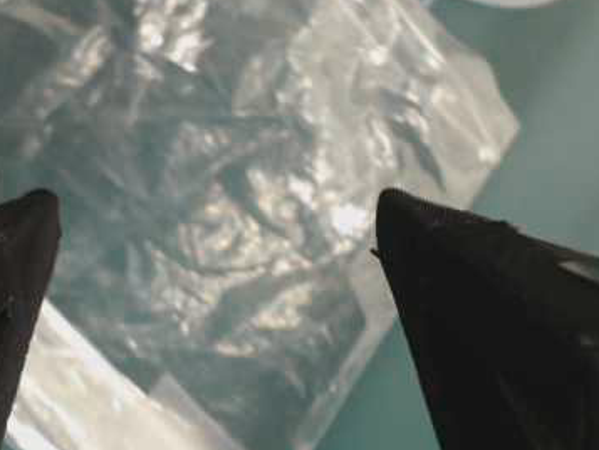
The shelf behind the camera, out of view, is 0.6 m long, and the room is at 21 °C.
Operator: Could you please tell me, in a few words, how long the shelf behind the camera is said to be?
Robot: 0.6 m
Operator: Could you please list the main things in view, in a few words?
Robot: Clear crinkled plastic, two black gripper fingers, teal surface
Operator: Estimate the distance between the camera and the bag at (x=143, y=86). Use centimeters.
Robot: About 30.1 centimeters.
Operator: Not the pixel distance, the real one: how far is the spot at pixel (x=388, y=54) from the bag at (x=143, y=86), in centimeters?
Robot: About 9.7 centimeters.
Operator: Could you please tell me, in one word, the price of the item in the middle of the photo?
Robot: Unknown
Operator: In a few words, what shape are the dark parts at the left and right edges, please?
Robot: Tapered, with rounded tips
